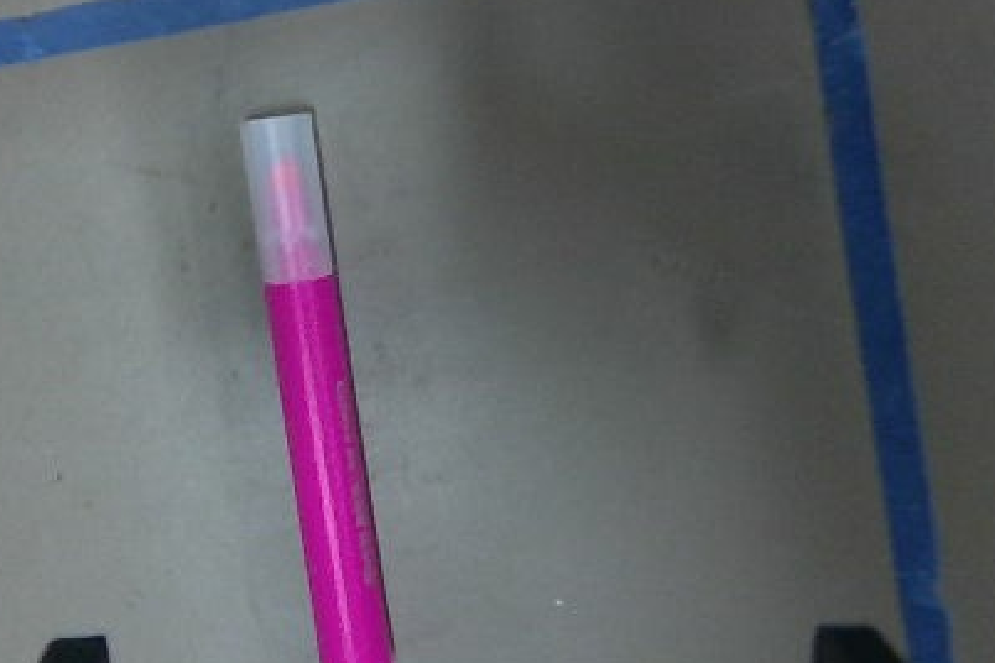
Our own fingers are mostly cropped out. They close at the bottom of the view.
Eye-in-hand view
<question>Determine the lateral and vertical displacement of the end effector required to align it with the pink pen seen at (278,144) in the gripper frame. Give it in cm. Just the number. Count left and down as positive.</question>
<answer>+3.1, -6.9</answer>
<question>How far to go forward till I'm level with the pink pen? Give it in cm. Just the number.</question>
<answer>8.9</answer>
